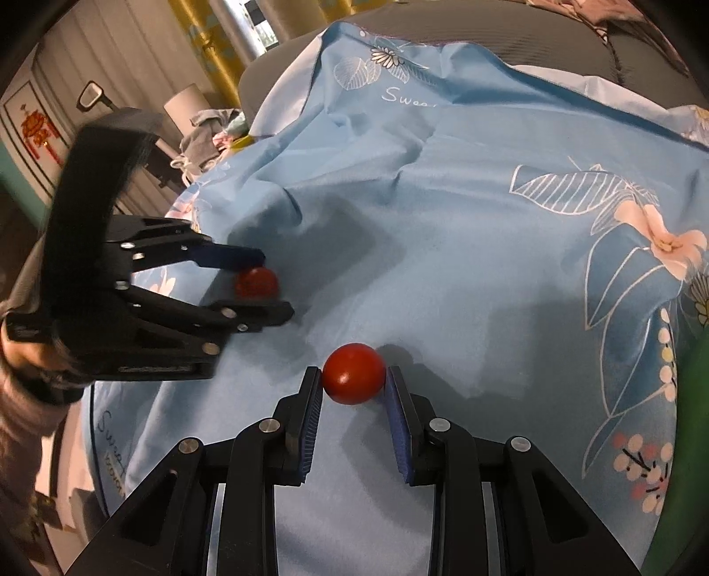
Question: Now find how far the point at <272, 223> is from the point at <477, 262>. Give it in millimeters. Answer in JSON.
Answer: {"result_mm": 164}

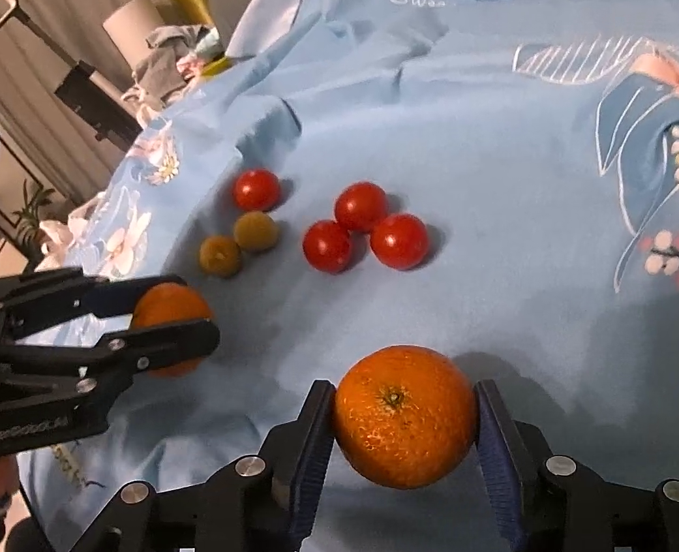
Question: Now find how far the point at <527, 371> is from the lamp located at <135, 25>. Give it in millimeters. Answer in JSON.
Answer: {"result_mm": 1256}

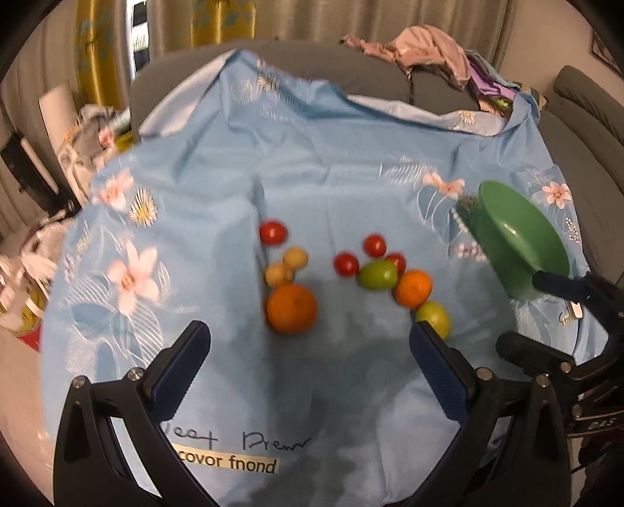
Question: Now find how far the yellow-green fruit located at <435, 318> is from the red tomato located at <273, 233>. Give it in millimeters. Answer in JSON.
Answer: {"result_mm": 187}

